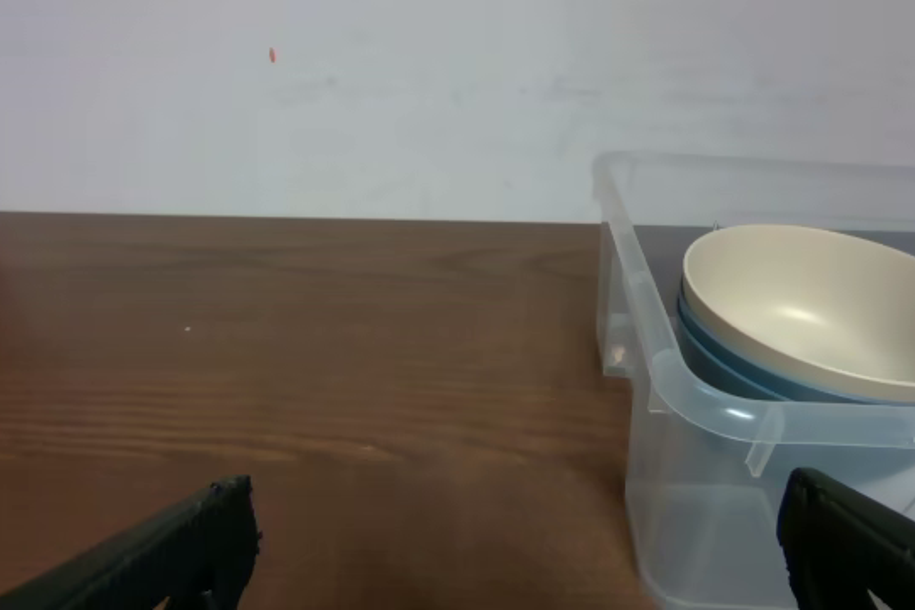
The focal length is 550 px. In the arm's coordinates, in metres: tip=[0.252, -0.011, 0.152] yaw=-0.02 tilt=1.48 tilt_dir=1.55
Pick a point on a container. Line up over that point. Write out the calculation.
Container: at (673, 366)
Spot straight below the gripper: below the image
Gap right in the image: about 0.060 m
Gap up in the image: about 0.087 m
Image right, in the arm's axes = (cos(yaw), sin(yaw)) = (cos(-0.02), sin(-0.02)) = (1.000, -0.020)
Image up, in the arm's axes = (-sin(yaw), cos(yaw)) = (0.020, 1.000)
Move = gap right * image right + gap up * image up = 0.060 * (1.000, -0.020) + 0.087 * (0.020, 1.000) = (0.062, 0.086) m
Target = tip + move = (0.252, -0.011) + (0.062, 0.086) = (0.314, 0.075) m
Length of the move = sqrt(0.062^2 + 0.086^2) = 0.106 m
Lined up before the move (within 0.02 m)? 0.106 >= 0.02, so no
